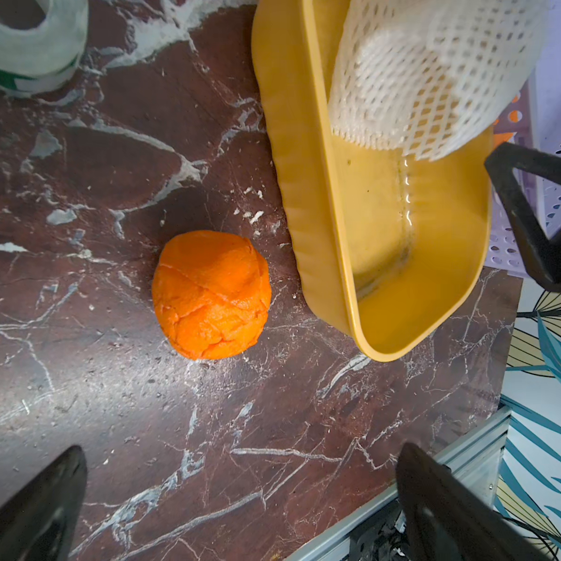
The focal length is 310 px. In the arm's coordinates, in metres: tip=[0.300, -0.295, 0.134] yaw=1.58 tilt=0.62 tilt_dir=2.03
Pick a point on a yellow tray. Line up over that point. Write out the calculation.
Yellow tray: pixel (389, 219)
Going straight down, the gripper lands at: (137, 332)
Error right in the picture ~ 0.228 m
Error up in the picture ~ 0.058 m
Picture right, in the arm's axes = (cos(yaw), sin(yaw)) = (cos(1.58), sin(1.58)) = (-0.009, 1.000)
Picture up, in the arm's axes = (-sin(yaw), cos(yaw)) = (-1.000, -0.009)
Move = error right * picture right + error up * picture up = 0.228 * (-0.009, 1.000) + 0.058 * (-1.000, -0.009) = (-0.060, 0.227) m
New position = tip + move = (0.300, -0.295) + (-0.060, 0.227) = (0.240, -0.068) m
Distance to move = sqrt((-0.060)**2 + 0.227**2) = 0.235 m
Lined up before moving (within 0.02 m)? 0.235 >= 0.02, so no
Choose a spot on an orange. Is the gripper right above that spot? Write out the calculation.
Orange: pixel (212, 293)
Going straight down, the gripper lands at: (137, 332)
Error right in the picture ~ 0.021 m
Error up in the picture ~ 0.032 m
Picture right, in the arm's axes = (cos(yaw), sin(yaw)) = (cos(1.58), sin(1.58)) = (-0.009, 1.000)
Picture up, in the arm's axes = (-sin(yaw), cos(yaw)) = (-1.000, -0.009)
Move = error right * picture right + error up * picture up = 0.021 * (-0.009, 1.000) + 0.032 * (-1.000, -0.009) = (-0.032, 0.021) m
New position = tip + move = (0.300, -0.295) + (-0.032, 0.021) = (0.268, -0.274) m
Distance to move = sqrt((-0.032)**2 + 0.021**2) = 0.038 m
Lined up (within 0.02 m)? 0.038 >= 0.02, so no
